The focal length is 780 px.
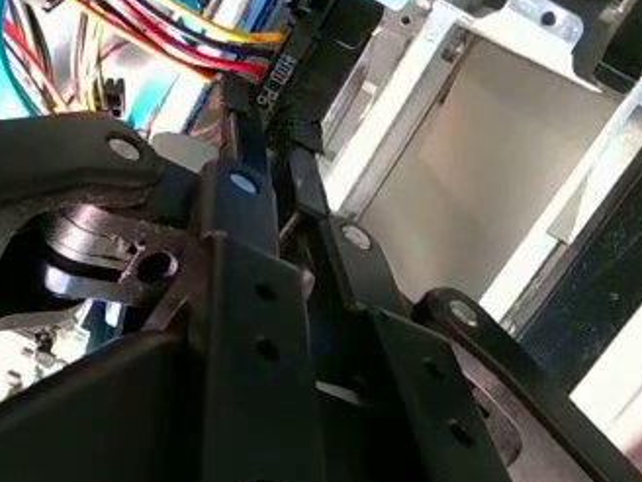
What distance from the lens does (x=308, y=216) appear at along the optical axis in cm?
13.8

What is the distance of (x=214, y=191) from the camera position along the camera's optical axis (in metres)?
0.115

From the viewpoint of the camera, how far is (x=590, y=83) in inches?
6.53

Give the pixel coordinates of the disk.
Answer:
(294,61)

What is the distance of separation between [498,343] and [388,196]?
209mm

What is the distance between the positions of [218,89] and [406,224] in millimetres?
152

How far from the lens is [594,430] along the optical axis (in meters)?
0.112

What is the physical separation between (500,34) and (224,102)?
6.5cm

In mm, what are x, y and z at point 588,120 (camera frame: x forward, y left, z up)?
(182, -60, 27)

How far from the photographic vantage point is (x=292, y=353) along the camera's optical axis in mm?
86

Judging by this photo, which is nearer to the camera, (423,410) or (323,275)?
(423,410)

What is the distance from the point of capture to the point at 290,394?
80 millimetres

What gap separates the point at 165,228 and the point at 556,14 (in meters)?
0.098

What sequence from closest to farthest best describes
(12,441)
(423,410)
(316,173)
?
(12,441)
(423,410)
(316,173)

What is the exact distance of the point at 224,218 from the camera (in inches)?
4.33

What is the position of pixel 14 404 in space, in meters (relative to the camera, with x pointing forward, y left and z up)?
(0.070, 0.029, -0.015)

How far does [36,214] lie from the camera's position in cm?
9.5

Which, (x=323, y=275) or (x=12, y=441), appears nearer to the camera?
(x=12, y=441)
